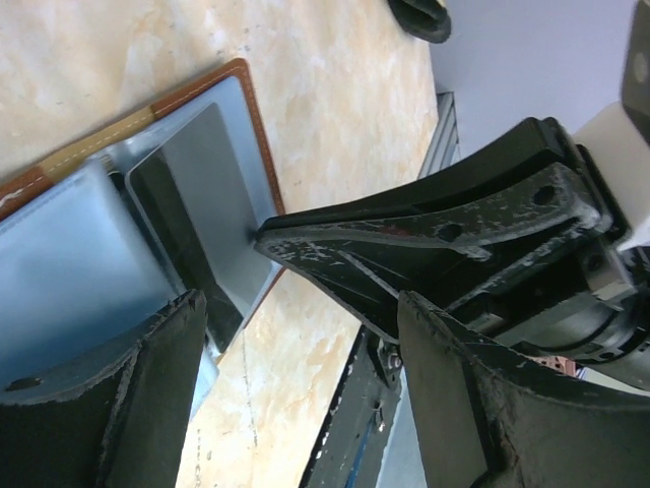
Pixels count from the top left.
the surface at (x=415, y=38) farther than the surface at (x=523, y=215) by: 29.9 centimetres
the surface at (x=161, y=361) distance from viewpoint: 10.0 centimetres
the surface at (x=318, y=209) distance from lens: 18.8 centimetres
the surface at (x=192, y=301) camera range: 13.1 centimetres
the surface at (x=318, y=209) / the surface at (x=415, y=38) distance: 33.9 centimetres
